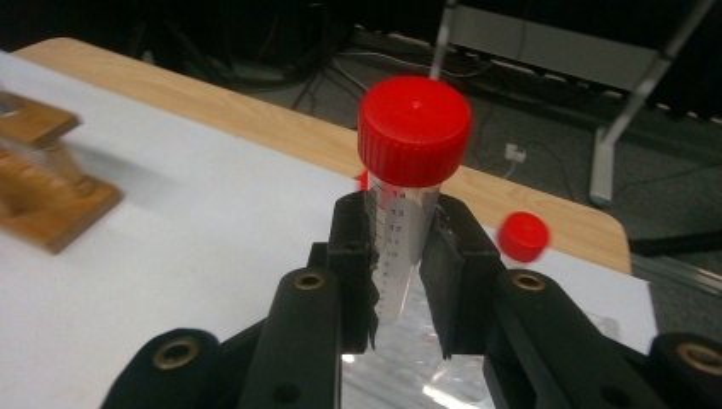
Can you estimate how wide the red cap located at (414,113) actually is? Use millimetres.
16 millimeters.
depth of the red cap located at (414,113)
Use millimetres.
55 millimeters.
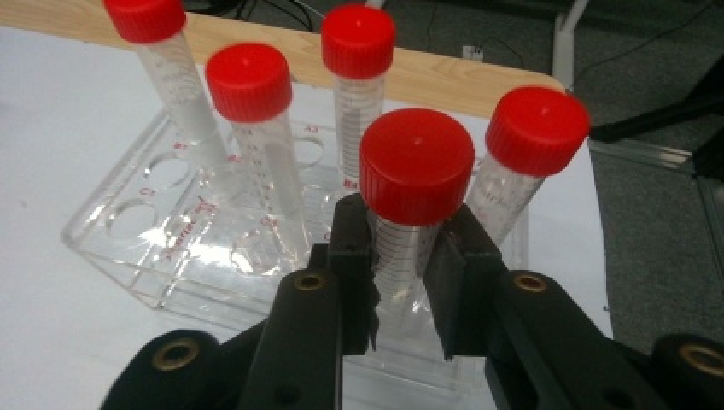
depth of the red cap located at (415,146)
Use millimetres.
55 millimeters.
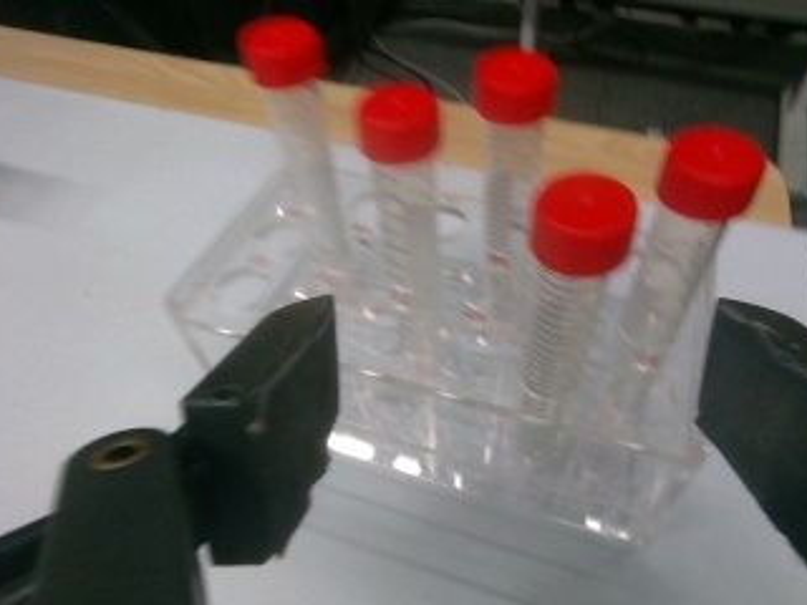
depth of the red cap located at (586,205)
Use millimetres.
105 millimeters.
